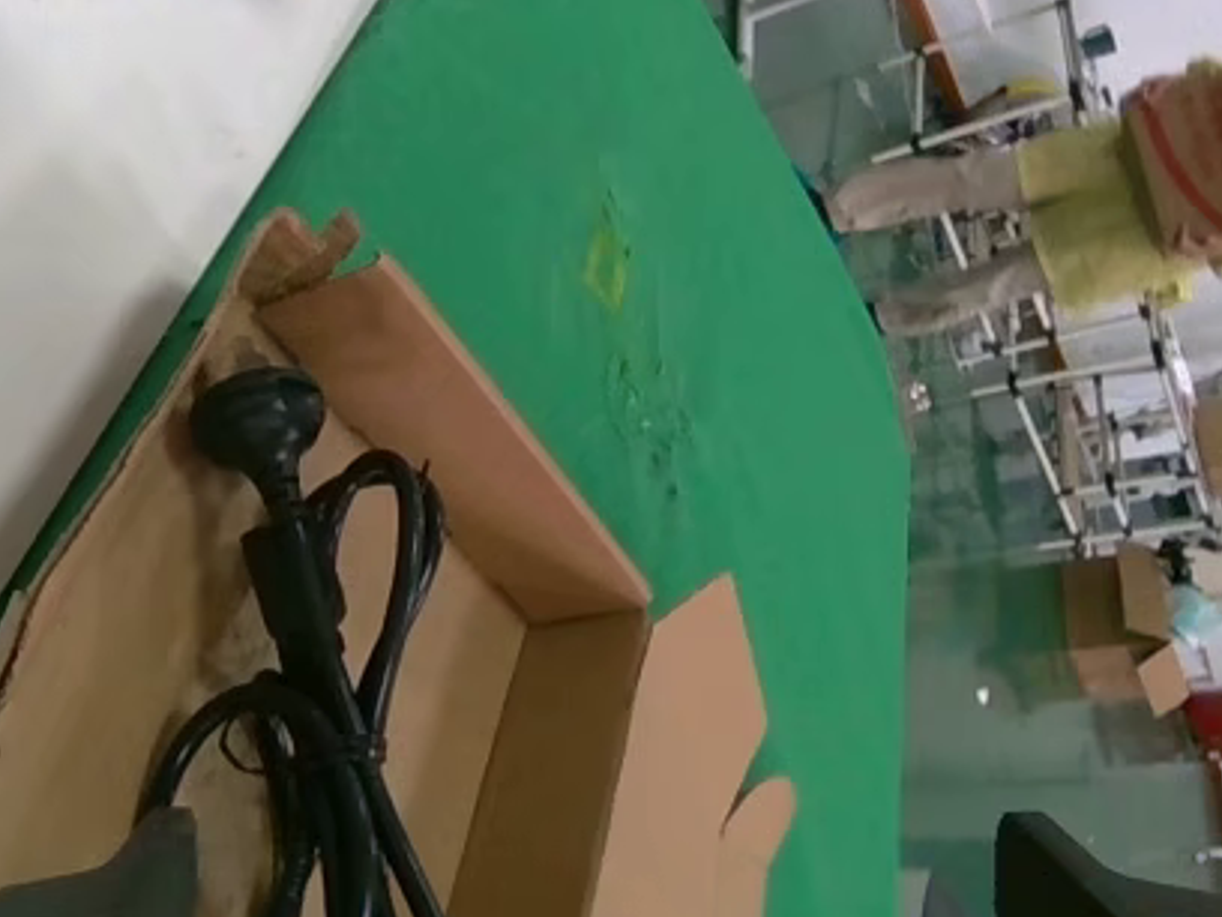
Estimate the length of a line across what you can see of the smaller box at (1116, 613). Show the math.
Physical span ≈ 56.7 cm
Opposite edges: (1106, 560), (1133, 698)
Span in pixels = √((1133 − 1106)² + (698 − 560)²) = 141 px
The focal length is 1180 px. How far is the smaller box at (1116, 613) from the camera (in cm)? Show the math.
Distance from the camera = focal length × physical span ÷ span in pixels = 1180 × 56.7 ÷ 141 = 474.5 cm
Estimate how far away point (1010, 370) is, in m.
4.359
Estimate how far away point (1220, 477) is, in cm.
438.4
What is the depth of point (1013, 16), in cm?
458.6
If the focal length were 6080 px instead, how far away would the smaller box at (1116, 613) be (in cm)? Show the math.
Distance from the camera = focal length × physical span ÷ span in pixels = 6080 × 56.7 ÷ 141 = 2444.9 cm
